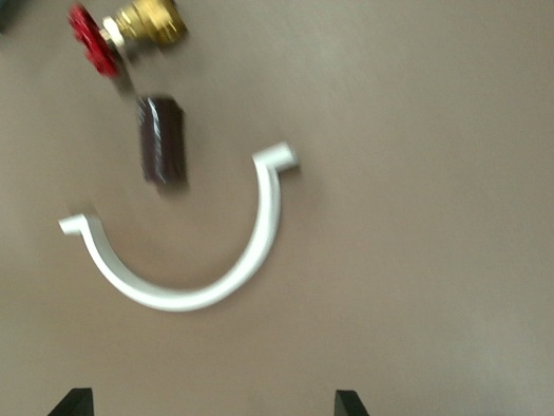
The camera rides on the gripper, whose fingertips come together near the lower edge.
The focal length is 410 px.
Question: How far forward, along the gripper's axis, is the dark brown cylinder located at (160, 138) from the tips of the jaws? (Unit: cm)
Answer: ~14.8 cm

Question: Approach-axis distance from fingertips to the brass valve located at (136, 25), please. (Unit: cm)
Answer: ~15.2 cm

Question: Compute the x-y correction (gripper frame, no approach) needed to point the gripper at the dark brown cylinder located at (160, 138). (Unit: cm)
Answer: Left 4.8 cm, then up 13.7 cm

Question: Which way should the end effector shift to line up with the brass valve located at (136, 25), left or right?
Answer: Left

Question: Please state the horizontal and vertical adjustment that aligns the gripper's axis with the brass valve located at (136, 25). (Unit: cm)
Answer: Left 6.5 cm, then up 21.9 cm

